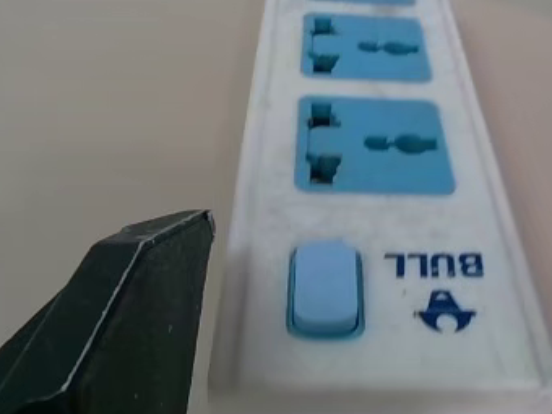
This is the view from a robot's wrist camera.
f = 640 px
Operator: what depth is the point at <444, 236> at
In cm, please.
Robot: 12.5 cm
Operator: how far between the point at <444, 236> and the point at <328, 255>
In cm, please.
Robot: 2.5 cm
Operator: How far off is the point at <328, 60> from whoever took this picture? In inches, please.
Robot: 6.6 in
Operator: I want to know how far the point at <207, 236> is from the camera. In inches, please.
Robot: 4.3 in
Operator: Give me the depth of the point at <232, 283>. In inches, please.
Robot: 4.6 in
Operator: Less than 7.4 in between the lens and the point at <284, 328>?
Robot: Yes
